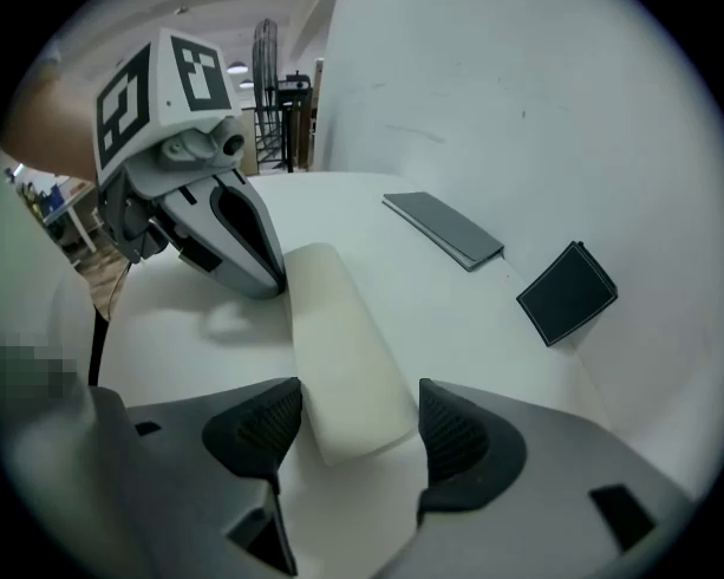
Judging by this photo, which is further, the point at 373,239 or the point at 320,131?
the point at 320,131

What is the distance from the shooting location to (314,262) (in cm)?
15.3

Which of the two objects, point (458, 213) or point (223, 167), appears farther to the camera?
point (458, 213)

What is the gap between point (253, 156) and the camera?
1.875m

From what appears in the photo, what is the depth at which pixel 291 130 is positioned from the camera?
0.809 metres

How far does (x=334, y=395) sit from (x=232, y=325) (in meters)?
0.106

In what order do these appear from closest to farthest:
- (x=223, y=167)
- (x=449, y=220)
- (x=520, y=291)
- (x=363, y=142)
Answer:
(x=223, y=167), (x=520, y=291), (x=449, y=220), (x=363, y=142)

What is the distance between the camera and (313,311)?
0.413ft

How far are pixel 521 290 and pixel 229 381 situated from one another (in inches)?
15.80

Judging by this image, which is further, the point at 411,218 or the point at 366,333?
the point at 411,218

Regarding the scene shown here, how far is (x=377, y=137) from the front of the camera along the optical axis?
0.553 metres

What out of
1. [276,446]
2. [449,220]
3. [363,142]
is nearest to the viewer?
[276,446]

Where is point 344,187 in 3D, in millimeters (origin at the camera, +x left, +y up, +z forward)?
(38, 222, 356)

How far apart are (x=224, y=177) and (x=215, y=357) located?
0.141 m

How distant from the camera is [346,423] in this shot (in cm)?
9.8

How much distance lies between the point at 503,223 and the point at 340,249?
0.319 meters

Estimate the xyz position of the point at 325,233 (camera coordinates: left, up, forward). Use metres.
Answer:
(0.050, 0.077, 0.238)

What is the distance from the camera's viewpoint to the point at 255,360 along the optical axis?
0.391 ft

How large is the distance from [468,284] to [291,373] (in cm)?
23.7

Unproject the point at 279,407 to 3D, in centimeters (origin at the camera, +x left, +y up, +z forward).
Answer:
(3.7, -5.2, 6.7)

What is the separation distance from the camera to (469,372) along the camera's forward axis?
0.149 m

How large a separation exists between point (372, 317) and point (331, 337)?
62 millimetres

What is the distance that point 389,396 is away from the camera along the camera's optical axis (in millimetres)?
99
